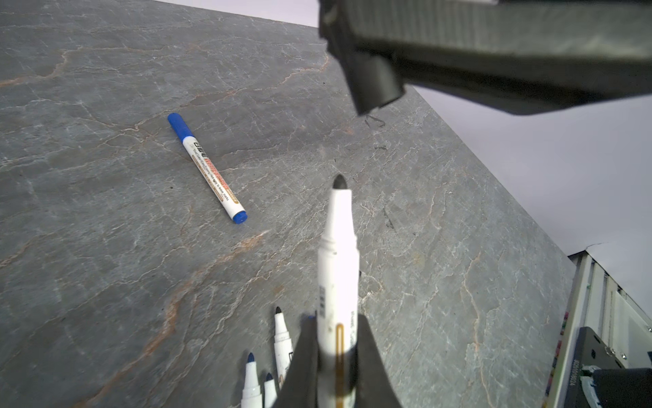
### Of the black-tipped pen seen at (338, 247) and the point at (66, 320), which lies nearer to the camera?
black-tipped pen seen at (338, 247)

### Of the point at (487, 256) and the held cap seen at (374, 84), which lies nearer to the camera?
held cap seen at (374, 84)

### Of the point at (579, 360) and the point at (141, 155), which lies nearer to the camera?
point at (141, 155)

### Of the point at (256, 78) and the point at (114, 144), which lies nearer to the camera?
point at (114, 144)

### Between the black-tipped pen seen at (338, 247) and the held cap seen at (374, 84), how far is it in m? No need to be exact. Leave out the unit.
0.04

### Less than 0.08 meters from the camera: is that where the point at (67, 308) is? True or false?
false

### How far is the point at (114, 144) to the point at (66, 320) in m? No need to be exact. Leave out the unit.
0.14

